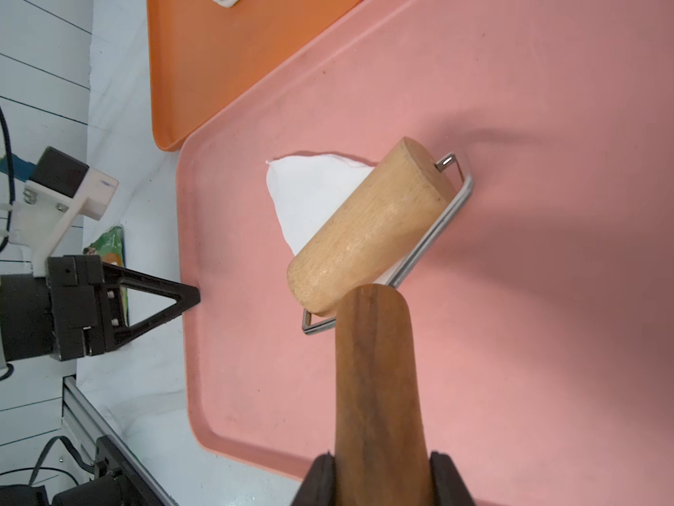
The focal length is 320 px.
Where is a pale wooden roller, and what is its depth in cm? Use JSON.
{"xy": [401, 199], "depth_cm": 13.8}
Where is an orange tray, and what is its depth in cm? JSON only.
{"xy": [215, 49], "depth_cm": 28.0}
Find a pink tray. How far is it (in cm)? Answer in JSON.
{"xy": [615, 385], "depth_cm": 12.8}
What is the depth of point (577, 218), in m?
0.135
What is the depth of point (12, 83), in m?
0.479
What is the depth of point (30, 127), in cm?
49.8
